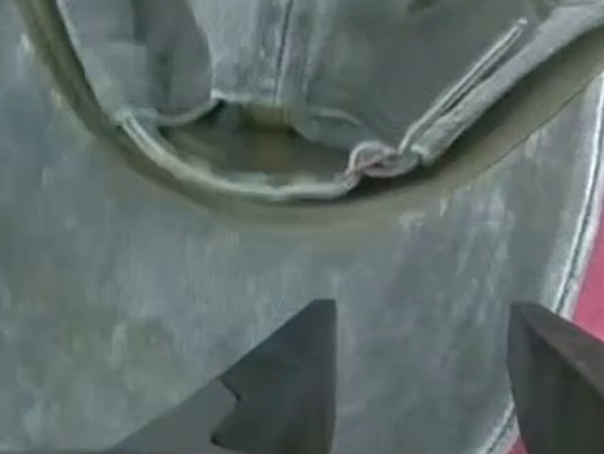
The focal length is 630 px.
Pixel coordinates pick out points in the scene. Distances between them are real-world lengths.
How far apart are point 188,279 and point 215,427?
103 mm

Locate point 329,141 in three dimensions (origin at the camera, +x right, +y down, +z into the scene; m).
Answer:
(0.008, -0.022, 0.166)

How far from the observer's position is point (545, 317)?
3.69 inches

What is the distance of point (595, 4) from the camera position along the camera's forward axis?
5.77 inches

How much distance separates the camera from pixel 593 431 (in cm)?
7.1

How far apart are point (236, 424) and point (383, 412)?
76 mm

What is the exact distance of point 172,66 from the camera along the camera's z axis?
170 mm

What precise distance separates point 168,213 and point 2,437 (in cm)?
6.6

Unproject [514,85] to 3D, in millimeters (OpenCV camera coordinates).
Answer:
(54, -36, 154)

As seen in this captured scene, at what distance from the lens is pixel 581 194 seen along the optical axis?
0.436 feet

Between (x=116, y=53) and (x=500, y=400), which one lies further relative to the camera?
(x=116, y=53)

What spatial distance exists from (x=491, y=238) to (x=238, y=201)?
2.60 inches

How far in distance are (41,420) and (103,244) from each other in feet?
0.146

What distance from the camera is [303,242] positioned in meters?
0.163

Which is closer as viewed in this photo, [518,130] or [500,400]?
[500,400]

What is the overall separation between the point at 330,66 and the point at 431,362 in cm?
7.7

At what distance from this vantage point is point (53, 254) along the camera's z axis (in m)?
0.162

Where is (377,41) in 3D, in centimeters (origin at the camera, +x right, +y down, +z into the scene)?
(2.0, -4.7, 15.9)

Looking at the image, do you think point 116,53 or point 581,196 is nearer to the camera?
point 581,196

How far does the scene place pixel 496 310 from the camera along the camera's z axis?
131 millimetres

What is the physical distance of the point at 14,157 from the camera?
0.160m
